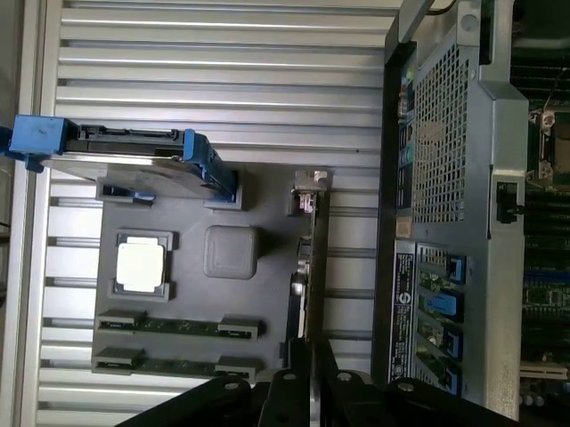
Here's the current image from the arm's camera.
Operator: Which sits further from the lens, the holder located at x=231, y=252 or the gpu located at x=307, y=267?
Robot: The gpu sits farther back.
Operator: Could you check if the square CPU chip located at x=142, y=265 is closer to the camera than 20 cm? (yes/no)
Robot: no
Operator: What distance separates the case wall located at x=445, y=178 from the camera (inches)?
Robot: 8.8 in from the camera.
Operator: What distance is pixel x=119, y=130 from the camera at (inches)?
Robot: It's 7.4 in away.
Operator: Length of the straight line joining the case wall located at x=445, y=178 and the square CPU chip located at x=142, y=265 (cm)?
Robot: Approximately 26.0 cm.
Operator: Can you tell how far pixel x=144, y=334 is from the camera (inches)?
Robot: Its depth is about 12.0 in.
